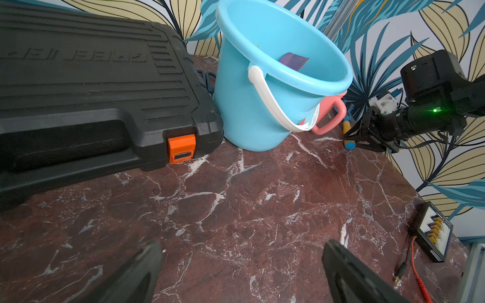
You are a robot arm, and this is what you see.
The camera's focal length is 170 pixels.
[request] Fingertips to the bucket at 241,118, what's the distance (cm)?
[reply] 20.7
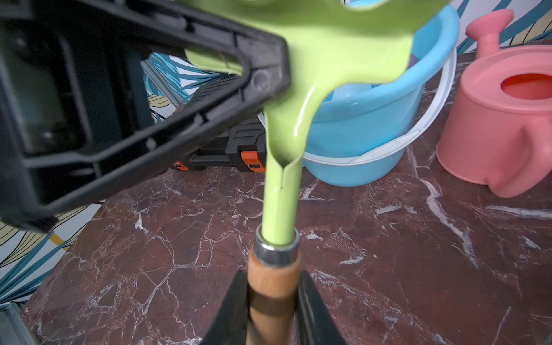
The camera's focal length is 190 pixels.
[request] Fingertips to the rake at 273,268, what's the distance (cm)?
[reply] 3.0
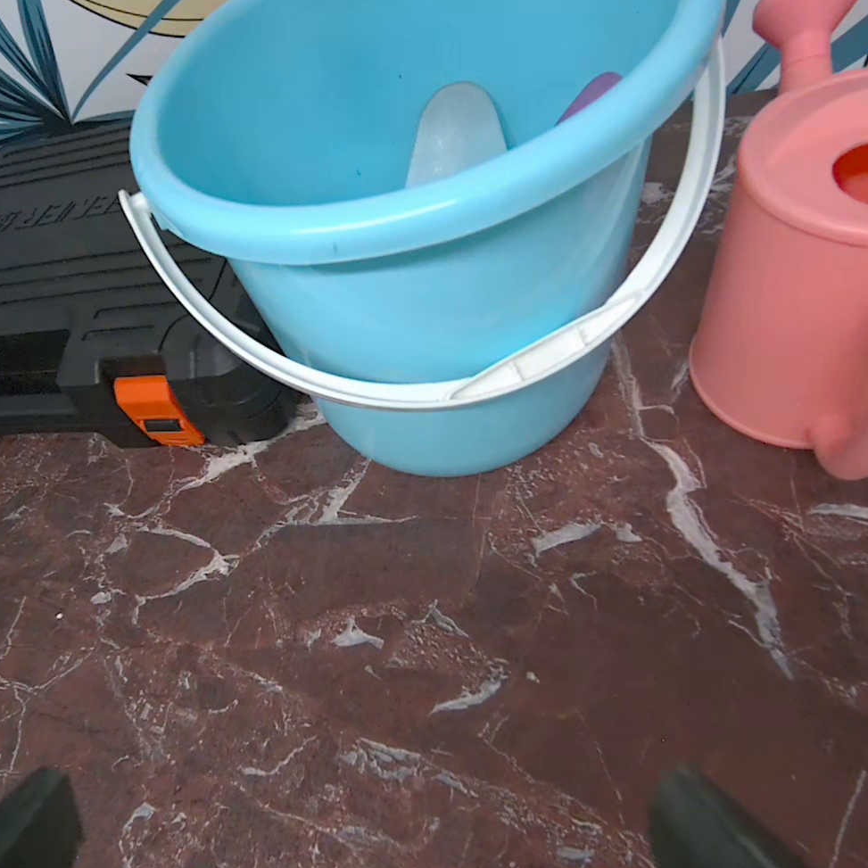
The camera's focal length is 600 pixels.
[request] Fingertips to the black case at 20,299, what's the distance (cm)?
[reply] 40.5
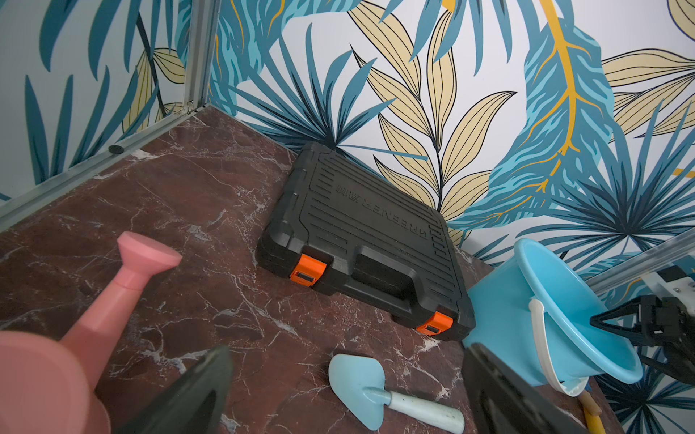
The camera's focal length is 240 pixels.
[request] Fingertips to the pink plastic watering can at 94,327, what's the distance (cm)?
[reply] 18.6
